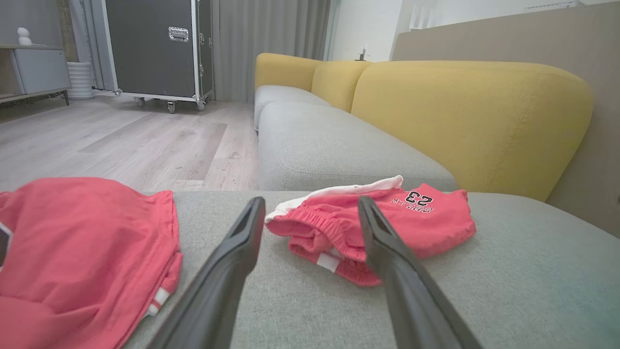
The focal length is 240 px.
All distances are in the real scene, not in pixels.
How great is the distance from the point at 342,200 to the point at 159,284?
0.20 meters

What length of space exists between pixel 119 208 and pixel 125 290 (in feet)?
0.29

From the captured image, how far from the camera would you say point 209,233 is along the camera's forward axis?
0.26 metres

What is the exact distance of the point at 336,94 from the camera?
5.968ft

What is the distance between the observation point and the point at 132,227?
0.20 meters

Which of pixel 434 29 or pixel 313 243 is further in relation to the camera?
pixel 434 29

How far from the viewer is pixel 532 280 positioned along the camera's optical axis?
0.26 meters

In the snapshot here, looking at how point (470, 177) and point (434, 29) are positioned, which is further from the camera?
point (434, 29)

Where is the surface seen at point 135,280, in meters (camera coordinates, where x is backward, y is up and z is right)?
(-0.173, -0.071, -0.131)

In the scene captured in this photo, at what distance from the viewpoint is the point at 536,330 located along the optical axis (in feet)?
0.65

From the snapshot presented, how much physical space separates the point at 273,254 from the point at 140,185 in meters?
1.06

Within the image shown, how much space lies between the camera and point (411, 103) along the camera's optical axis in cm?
100.7

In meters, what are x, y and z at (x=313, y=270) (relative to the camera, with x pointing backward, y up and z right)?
(-0.230, -0.083, 0.003)

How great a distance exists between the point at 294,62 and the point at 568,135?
2367mm

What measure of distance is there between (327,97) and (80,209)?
2.00m

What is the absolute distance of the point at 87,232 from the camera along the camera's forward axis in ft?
0.59

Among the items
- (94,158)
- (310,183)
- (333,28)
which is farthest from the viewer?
(333,28)

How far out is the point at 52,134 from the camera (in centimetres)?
140.6

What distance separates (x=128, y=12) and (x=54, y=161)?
1466mm

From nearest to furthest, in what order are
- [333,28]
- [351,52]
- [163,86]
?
1. [163,86]
2. [351,52]
3. [333,28]

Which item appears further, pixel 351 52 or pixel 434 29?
pixel 351 52

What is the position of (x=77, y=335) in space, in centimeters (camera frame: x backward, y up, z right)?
(-14.0, -9.5, -14.8)

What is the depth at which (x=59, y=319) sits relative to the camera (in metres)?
0.14
